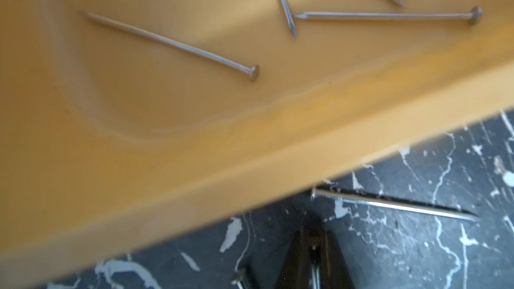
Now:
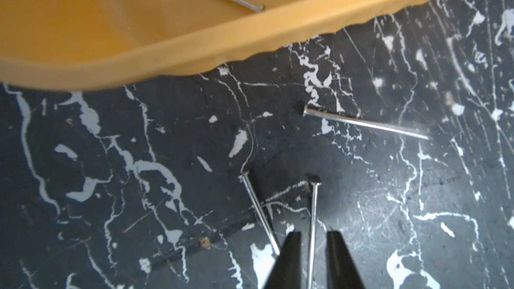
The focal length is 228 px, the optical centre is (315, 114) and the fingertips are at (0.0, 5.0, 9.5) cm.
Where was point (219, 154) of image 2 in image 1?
[208, 248]
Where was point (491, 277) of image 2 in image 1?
out of view
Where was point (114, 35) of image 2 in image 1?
[73, 117]
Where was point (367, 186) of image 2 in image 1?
[396, 283]
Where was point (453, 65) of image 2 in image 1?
[502, 122]
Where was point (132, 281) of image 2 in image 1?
out of view
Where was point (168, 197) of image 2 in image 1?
out of view
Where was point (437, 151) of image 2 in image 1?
[486, 233]
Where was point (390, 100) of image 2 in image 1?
[422, 171]
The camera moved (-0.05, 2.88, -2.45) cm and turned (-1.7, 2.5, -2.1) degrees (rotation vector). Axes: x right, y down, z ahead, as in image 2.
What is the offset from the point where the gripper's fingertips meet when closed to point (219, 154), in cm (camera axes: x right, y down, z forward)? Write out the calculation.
Match in image 1: (208, 248)
Lens distortion: small
Without the rotation = (208, 248) rotated by (1.7, -2.5, 2.1) degrees = (193, 238)
Shift in y = 238 - 154 = 84 px
Pixels from centre = 238 - 114 = 124 px
Depth = (focal length × move down - pixels from centre × move ahead) / shift = (228 × 2.88 - 124 × (-2.45)) / 84 = (656.64 - (-303.8)) / 84 = 960.44 / 84 = 11.4 cm
Right of the camera = (x - centre x) × depth / focal length = (219 - 315) × 11.4 / 228 = -4.8 cm
Down from the camera = (y - centre y) × depth / focal length = (154 - 114) × 11.4 / 228 = 2.0 cm
Offset = (right, down, depth) - fingertips = (-4.8, 2.0, 11.4) - (0.0, 5.0, 9.5) = (-4.8, -3.0, 1.9) cm
Between the fingers? no
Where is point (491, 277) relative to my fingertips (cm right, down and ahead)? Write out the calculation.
Match in image 1: out of view, so can't triangulate
Estimated depth ≈ 13.3 cm
Right of the camera ≈ 10.3 cm
Down from the camera ≈ 9.0 cm
Offset = (right, down, depth) - fingertips = (10.3, 9.0, 13.3) - (0.0, 5.0, 9.5) = (10.3, 4.0, 3.8) cm
Between the fingers? no
